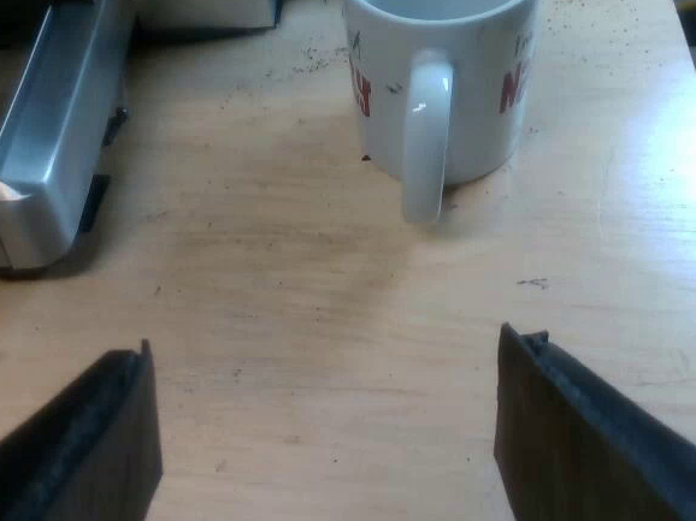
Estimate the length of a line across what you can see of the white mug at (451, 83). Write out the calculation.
Physical size ≈ 7.4 cm
Endpoints: (352, 83), (524, 83)
Size in pixels = 524 - 352 = 172 px
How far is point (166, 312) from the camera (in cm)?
32.6
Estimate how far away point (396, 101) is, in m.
0.308
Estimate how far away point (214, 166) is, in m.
0.374
